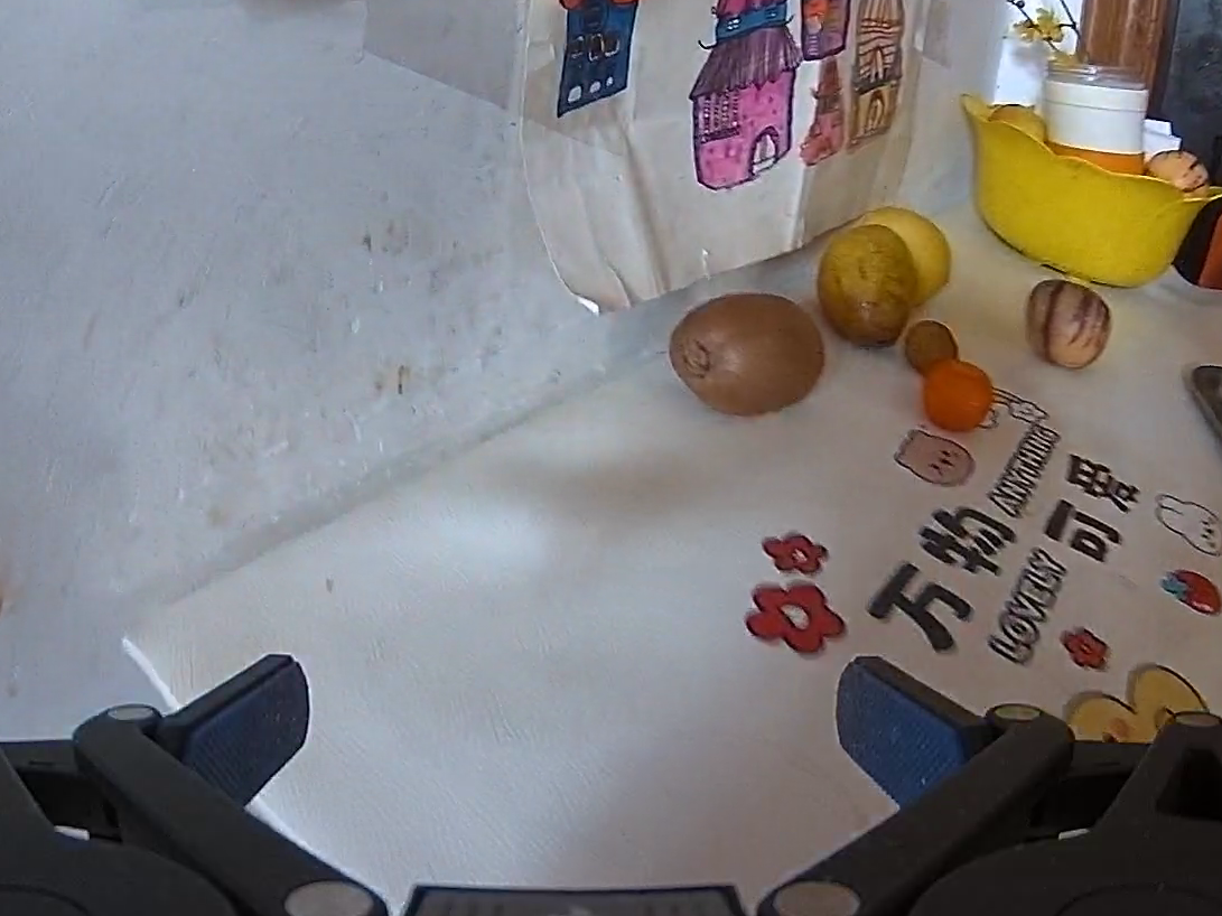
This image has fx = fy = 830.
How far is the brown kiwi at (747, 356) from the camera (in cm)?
32.4
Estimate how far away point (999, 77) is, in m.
0.581
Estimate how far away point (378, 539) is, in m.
0.254
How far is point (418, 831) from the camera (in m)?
0.177
